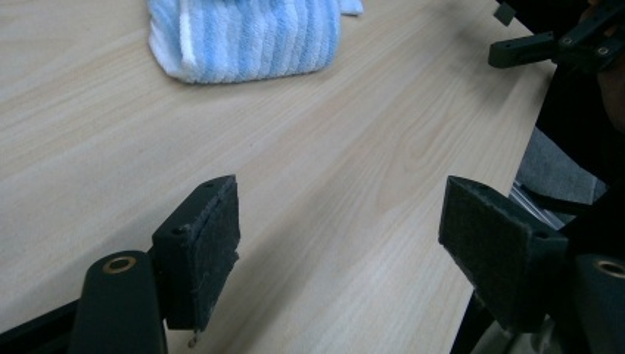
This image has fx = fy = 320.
distance camera the towel at x=246, y=37
16.5 centimeters.
In terms of distance from the camera, does the spot at x=529, y=146 exceed the spot at x=305, y=103?
Yes.
What distance is there between the spot at x=165, y=254 and the towel at x=246, y=37?
13.2 centimeters.
depth from camera for the spot at x=330, y=155
18.3 centimeters.
Depth of the spot at x=484, y=16 from the viewer?
35.2 centimeters.
